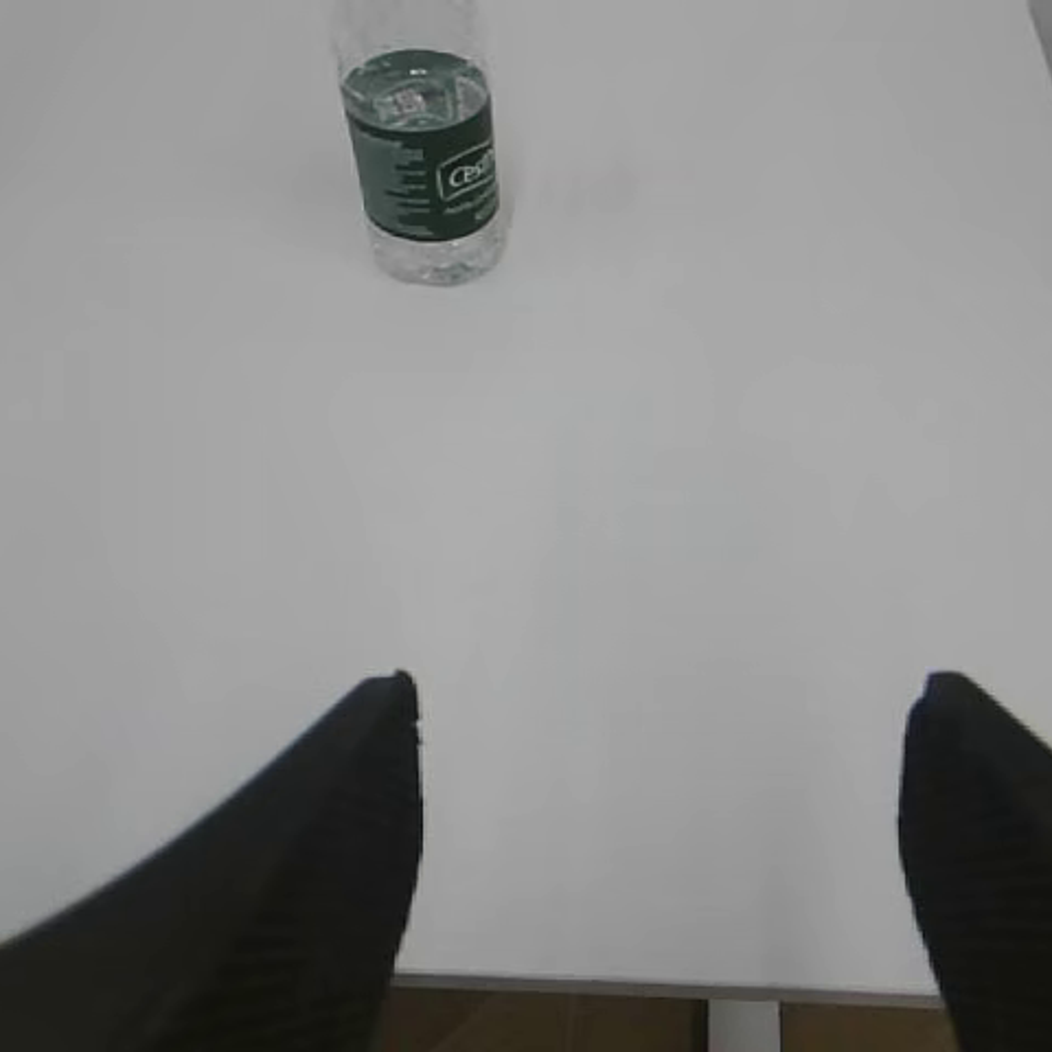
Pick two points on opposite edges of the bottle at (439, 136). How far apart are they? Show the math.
Actual span ≈ 5.6 cm
Edge pixels: (353, 148), (494, 129)
Apparent span = √((494 - 353)² + (148 - 129)²) = 142 px
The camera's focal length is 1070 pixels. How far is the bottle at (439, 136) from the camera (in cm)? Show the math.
Depth = focal length × actual span / apparent span = 1070 × 5.6 / 142 = 42.2 cm
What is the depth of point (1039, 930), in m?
0.08
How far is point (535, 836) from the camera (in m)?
0.34
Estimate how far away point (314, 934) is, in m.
0.08
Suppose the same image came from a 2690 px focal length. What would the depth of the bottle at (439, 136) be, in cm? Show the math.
Depth = focal length × actual span / apparent span = 2690 × 5.6 / 142 = 106.1 cm
